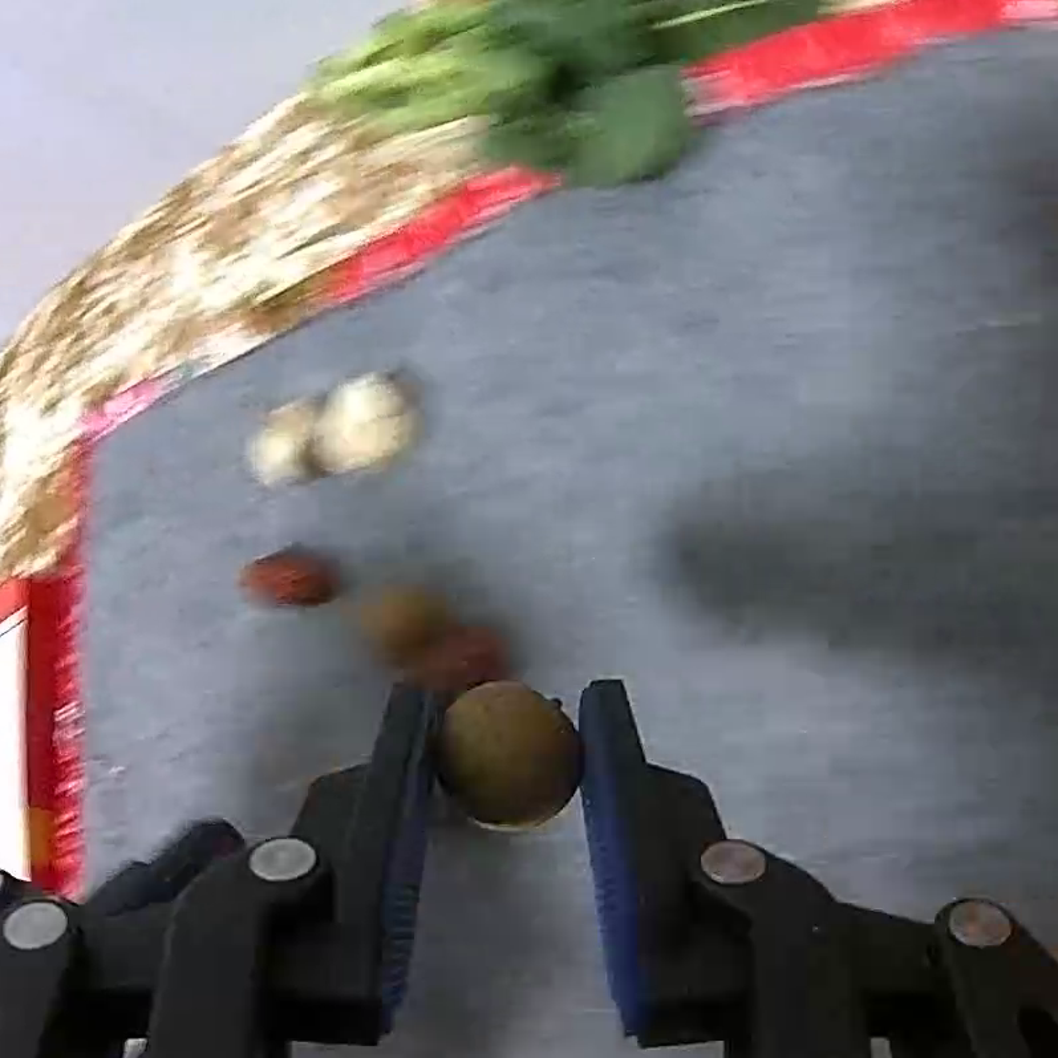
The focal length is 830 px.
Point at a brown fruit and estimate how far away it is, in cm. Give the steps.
Location: (513, 763)
Edge pixels: (509, 681), (509, 827)
Span in the image = 827 - 681 = 146 px
True span ~ 2.0 cm
Distance = focal length * true span / span in the image = 830 * 2.0 / 146 = 11.4 cm
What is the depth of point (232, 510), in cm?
27.4
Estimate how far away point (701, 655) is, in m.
0.171
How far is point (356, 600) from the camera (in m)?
0.234
